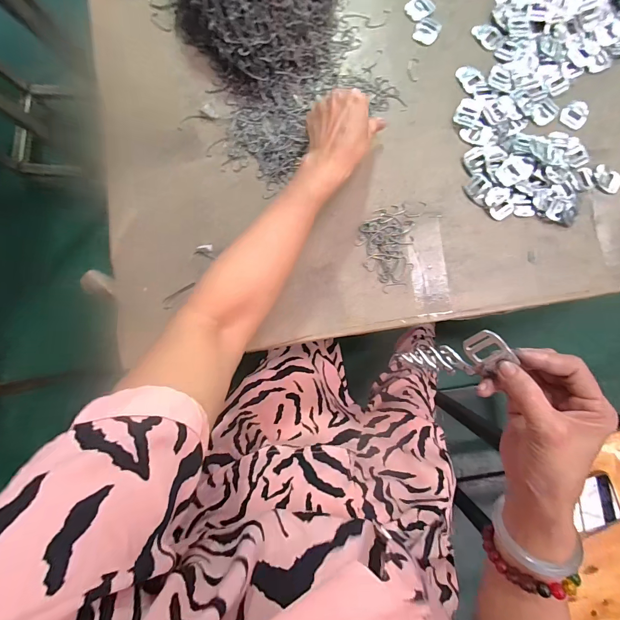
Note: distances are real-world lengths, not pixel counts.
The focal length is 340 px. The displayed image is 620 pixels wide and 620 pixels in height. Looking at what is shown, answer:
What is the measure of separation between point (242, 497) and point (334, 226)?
32.7 centimetres

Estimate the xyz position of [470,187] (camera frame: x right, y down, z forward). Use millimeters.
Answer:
(212, -162, 419)

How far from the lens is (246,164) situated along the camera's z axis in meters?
0.45

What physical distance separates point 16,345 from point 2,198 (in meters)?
0.53

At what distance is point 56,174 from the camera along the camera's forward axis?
4.055 ft

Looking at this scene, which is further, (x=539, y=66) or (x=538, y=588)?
(x=539, y=66)

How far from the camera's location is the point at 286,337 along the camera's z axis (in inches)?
16.96

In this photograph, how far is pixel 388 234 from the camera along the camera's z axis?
42.5cm

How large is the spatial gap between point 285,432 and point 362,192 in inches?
13.65

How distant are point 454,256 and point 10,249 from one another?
5.107ft

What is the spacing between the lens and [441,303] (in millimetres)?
420

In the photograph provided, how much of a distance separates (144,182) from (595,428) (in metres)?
0.52

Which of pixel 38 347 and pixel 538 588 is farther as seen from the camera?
pixel 38 347

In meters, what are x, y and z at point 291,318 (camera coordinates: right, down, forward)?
(-0.020, 0.008, 0.434)

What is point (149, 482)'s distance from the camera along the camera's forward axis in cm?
17.8

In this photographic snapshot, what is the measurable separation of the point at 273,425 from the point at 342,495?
0.507 feet

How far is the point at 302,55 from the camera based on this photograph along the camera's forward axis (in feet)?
1.41

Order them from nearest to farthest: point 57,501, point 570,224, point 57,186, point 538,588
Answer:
1. point 57,501
2. point 538,588
3. point 570,224
4. point 57,186

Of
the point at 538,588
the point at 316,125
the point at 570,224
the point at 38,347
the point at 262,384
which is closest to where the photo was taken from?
the point at 538,588

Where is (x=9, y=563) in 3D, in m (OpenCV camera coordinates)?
(-0.099, 0.084, 0.129)

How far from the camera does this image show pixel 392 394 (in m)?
0.70

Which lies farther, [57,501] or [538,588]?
[538,588]

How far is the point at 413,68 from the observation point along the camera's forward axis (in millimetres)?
434
